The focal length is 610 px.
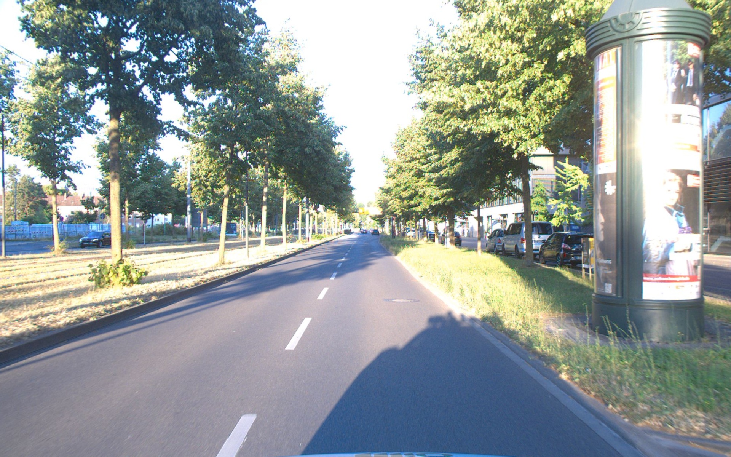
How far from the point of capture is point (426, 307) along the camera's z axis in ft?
40.7

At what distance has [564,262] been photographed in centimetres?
2521

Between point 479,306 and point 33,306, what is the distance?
7.95 metres

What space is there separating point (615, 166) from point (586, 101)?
457 cm

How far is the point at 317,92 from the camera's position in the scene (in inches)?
1336

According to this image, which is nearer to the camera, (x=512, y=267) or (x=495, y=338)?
(x=495, y=338)

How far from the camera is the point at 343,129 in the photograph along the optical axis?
33989 mm

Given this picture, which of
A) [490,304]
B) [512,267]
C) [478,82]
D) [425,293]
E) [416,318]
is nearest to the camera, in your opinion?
[416,318]

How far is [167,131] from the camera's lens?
1417cm

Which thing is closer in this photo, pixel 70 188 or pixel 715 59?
pixel 715 59

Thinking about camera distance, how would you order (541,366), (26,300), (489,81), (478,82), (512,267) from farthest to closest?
(512,267)
(489,81)
(478,82)
(26,300)
(541,366)

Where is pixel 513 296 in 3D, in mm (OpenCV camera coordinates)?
(3024, 1466, 13125)

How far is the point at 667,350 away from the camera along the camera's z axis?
23.8ft

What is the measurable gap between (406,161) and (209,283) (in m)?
29.0

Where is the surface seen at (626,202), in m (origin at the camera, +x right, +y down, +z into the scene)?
(3.60, -0.30, 8.66)

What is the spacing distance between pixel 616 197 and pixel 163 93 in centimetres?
1019

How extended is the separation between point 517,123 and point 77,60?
9.84 metres

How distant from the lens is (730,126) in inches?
1312

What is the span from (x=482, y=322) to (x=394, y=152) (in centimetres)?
3413

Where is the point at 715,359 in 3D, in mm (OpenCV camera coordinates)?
(3833, 1432, 6858)

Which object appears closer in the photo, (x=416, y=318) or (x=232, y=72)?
(x=416, y=318)

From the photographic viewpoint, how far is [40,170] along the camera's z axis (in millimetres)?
32805

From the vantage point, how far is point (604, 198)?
29.8 feet
